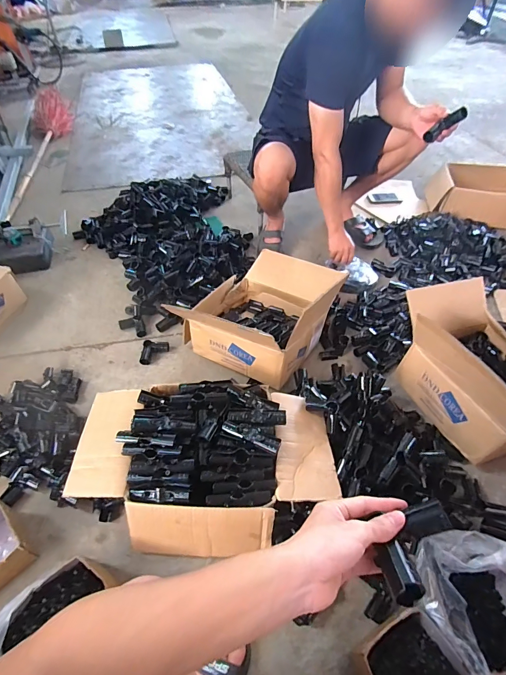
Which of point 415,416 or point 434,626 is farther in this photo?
point 415,416

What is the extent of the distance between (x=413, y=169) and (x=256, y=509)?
2.14 metres

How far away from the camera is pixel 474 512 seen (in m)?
0.80

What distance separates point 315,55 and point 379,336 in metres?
0.89

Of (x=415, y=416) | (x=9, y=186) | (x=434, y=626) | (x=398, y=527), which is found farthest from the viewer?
(x=9, y=186)

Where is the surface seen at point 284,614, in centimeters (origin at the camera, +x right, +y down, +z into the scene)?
(2.6, 23.6, 27.1)

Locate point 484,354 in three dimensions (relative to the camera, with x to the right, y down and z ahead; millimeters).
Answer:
(667, 61, 1048)

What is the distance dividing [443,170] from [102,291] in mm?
1719

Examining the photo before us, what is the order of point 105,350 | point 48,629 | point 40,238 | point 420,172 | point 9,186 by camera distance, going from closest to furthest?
point 48,629, point 105,350, point 40,238, point 9,186, point 420,172

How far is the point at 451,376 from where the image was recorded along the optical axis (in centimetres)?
86.7

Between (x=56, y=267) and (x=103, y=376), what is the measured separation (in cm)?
66.4

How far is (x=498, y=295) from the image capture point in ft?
4.56

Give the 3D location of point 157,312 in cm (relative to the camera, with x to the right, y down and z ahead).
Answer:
(-35.1, -8.0, 123.6)

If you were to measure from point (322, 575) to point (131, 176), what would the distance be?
2.17 meters

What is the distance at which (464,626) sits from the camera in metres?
0.56

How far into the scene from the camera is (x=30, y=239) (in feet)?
4.50

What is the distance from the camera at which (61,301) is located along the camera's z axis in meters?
1.26

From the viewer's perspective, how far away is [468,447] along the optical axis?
864 millimetres

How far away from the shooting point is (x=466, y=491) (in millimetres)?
835

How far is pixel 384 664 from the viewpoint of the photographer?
1.857 ft

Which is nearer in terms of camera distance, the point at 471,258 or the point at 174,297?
the point at 174,297

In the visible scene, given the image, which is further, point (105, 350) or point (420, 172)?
point (420, 172)

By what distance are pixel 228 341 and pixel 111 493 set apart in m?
0.48
